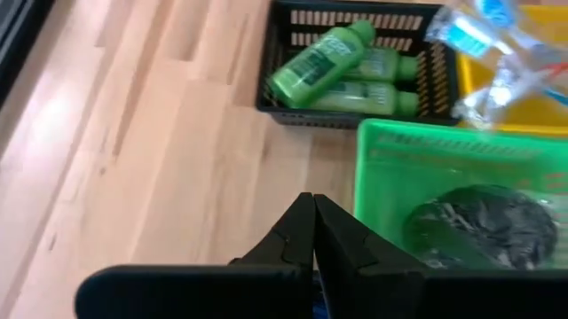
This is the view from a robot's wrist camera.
Query: What's the spatial distance between the surface at column 394, row 211 and the surface at column 75, row 133? Round it.
Result: 12 inches.
Query: Who is nearer to the camera, the surface at column 498, row 71 or the surface at column 429, row 184?
Result: The surface at column 498, row 71.
Query: From where this photo was taken, how far away is the surface at column 88, row 80? Round it.
Result: 12 inches.
Query: Estimate the distance that separates the surface at column 198, row 232 and the surface at column 463, row 63. Round it.
Result: 10 inches.
Query: Which one is farther, camera-wise: the surface at column 394, row 211 or the surface at column 75, row 133?
Result: The surface at column 75, row 133.
Query: What is the distance between the camera and the surface at column 198, row 232? Round it.
Result: 10 inches.
Query: Determine whether the surface at column 463, row 63 is positioned at a distance of less than 5 inches from the camera. Yes or no?
Result: No.
Query: How far is the surface at column 88, row 80 away from the surface at column 429, row 184? Round it.
Result: 14 inches.
